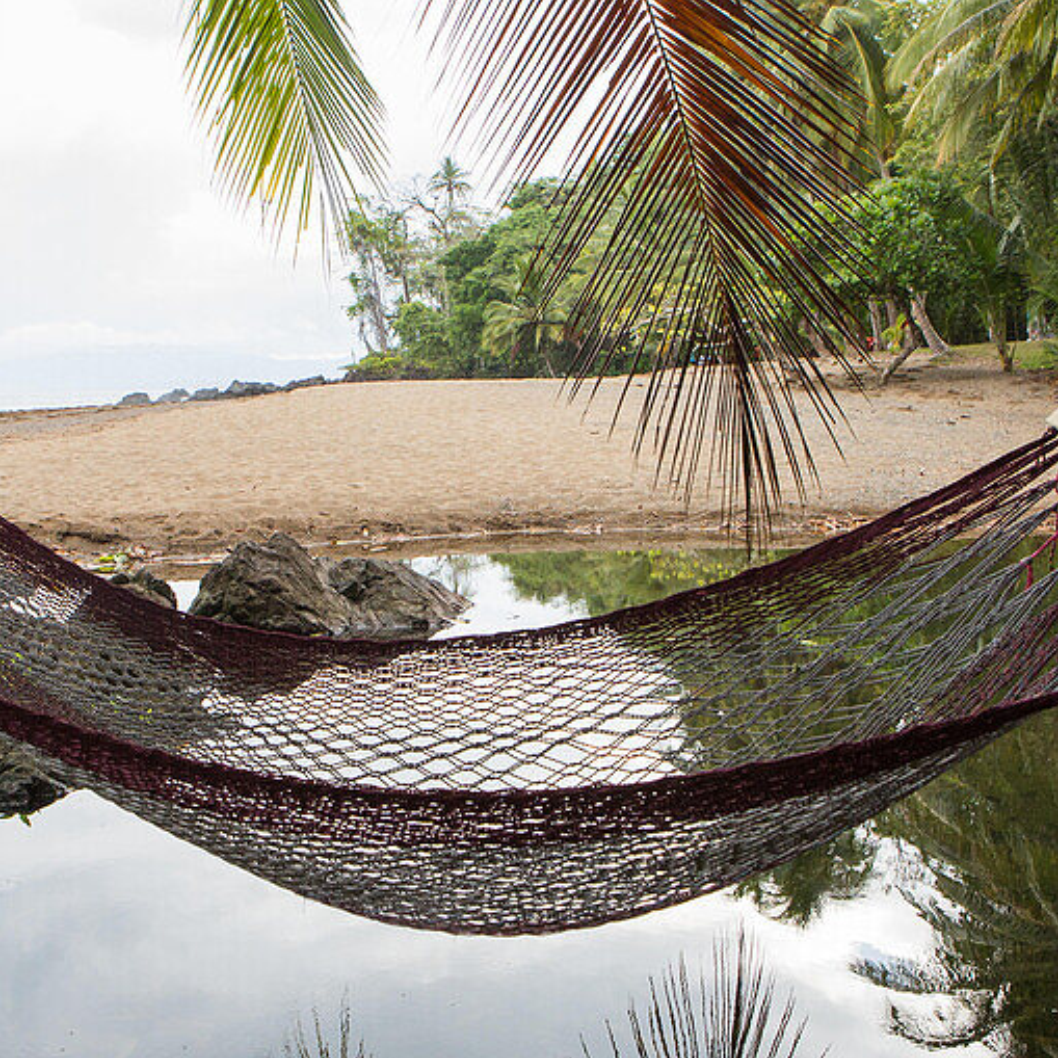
Find the distance between the rock in water @ (325,595) and the camera. (Unit: cm) Roughly is fine. Don't use digits.
=> four hundred ninety-eight centimetres
